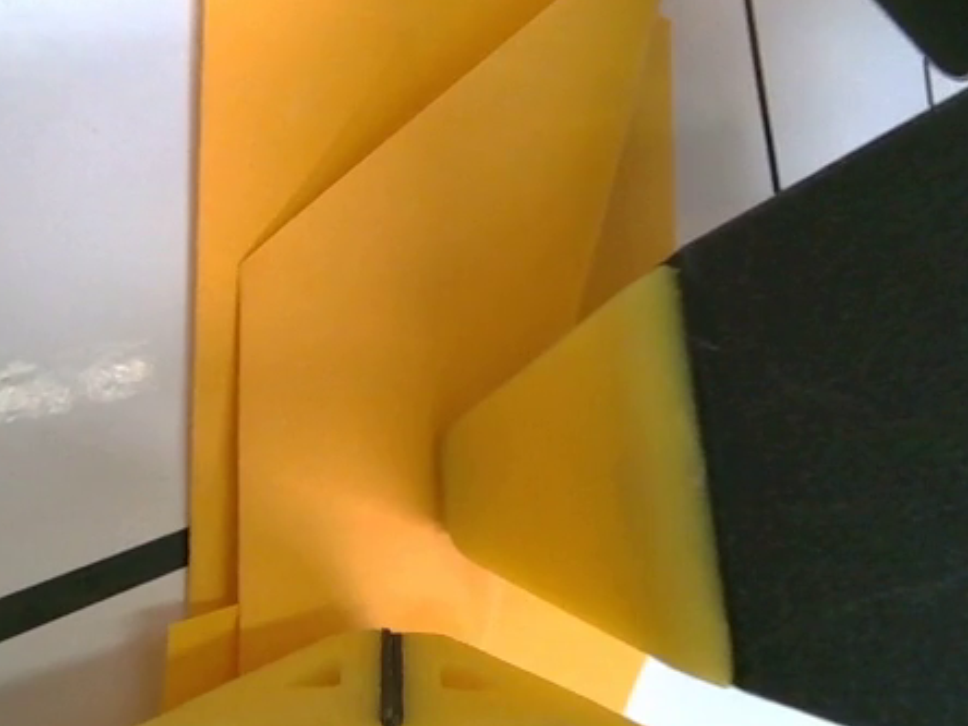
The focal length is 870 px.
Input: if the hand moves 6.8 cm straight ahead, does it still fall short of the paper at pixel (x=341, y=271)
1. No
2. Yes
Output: 1
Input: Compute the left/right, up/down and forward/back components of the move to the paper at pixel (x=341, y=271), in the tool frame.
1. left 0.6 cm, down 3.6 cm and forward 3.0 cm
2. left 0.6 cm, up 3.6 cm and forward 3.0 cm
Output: 2
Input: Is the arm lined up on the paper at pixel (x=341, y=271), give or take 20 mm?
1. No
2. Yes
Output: 1
